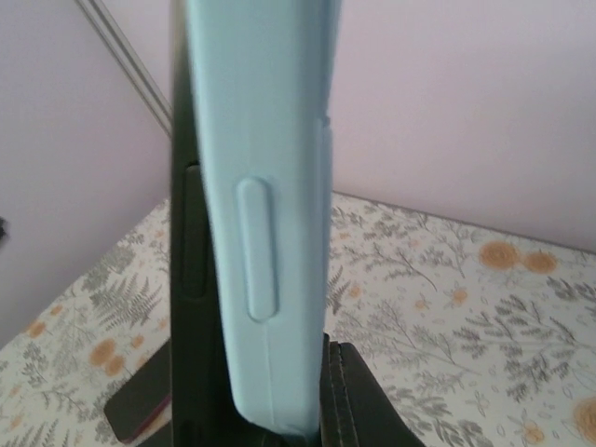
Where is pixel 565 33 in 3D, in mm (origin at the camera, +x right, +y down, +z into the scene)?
(188, -134, 277)

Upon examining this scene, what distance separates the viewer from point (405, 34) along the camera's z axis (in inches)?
13.98

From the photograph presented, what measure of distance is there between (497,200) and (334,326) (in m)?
0.23

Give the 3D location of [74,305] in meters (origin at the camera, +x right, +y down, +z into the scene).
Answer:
(-0.366, 0.135, 0.656)

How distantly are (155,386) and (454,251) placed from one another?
1.263 ft

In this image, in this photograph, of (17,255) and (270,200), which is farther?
(17,255)

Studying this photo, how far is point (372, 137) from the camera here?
482mm

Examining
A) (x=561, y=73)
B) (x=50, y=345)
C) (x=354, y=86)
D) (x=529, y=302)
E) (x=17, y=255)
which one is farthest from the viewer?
(x=17, y=255)

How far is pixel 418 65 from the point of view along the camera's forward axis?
1.214 feet

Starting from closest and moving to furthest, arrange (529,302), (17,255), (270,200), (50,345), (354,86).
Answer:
(270,200), (529,302), (354,86), (50,345), (17,255)

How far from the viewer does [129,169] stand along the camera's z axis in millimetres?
788

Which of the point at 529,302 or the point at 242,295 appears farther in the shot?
the point at 529,302

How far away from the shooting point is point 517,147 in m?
0.37

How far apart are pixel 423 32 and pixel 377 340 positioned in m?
0.30

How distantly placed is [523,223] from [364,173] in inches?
8.00

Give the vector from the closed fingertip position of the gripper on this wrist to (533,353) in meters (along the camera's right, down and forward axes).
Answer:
(0.207, 0.081, 0.256)

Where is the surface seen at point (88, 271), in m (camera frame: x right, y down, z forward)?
(-0.372, 0.086, 0.713)

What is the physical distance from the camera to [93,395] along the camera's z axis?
507mm

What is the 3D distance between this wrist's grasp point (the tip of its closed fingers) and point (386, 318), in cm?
35.5

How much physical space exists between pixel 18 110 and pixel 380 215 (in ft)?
1.93

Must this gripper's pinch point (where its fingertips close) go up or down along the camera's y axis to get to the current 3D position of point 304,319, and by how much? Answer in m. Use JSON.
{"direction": "up", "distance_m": 0.022}

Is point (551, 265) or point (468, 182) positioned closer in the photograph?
point (551, 265)

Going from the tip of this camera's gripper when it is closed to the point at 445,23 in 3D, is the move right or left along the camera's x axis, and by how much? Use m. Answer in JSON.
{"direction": "right", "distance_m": 0.118}

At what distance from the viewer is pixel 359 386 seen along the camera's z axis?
0.218ft

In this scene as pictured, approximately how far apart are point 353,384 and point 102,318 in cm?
63.3

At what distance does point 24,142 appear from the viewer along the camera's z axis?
0.65 m

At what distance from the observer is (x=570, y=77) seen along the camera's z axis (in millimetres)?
297
